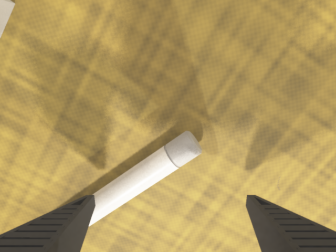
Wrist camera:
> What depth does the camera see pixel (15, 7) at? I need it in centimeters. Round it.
~10 cm.
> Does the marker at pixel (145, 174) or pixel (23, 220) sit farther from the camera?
Pixel (23, 220).
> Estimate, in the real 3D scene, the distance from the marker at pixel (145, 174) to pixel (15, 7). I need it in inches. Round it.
~4 in.
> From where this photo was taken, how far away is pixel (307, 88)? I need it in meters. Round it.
~0.11 m.
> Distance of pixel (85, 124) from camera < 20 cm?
Yes.
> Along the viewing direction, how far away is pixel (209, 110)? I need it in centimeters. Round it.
~11 cm.
